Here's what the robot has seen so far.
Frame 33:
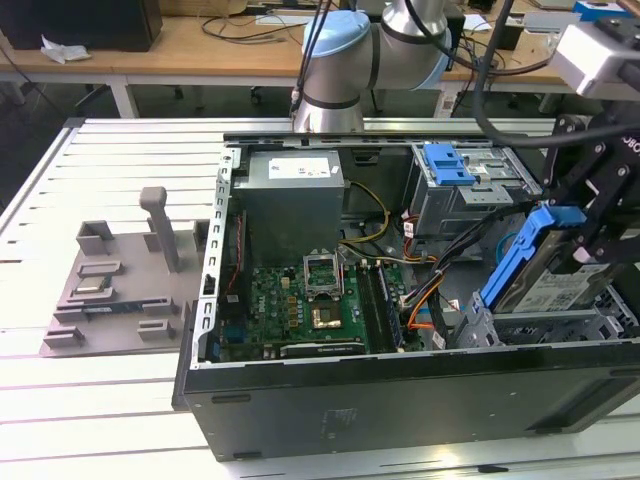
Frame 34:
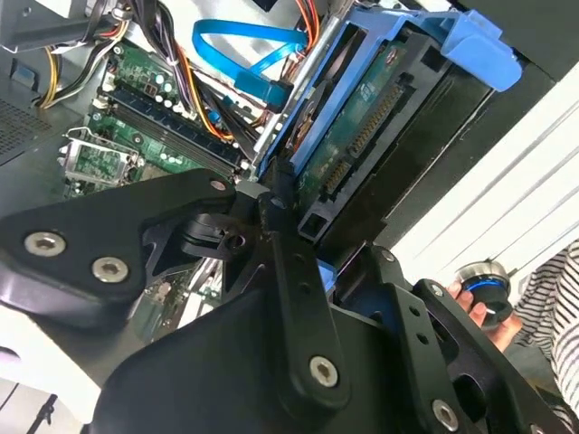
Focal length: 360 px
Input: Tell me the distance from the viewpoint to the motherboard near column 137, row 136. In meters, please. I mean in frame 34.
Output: 0.364
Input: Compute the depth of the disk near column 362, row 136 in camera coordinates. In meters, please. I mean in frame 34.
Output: 0.110
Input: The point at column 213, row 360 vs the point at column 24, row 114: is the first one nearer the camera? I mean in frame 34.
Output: Yes
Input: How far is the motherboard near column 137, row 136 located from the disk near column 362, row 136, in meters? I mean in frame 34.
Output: 0.314
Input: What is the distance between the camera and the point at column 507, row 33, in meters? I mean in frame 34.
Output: 0.158
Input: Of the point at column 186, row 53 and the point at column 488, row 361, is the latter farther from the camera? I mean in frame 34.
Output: No
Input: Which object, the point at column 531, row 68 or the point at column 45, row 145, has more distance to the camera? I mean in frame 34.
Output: point at column 45, row 145
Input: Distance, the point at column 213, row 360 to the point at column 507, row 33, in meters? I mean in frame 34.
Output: 0.181
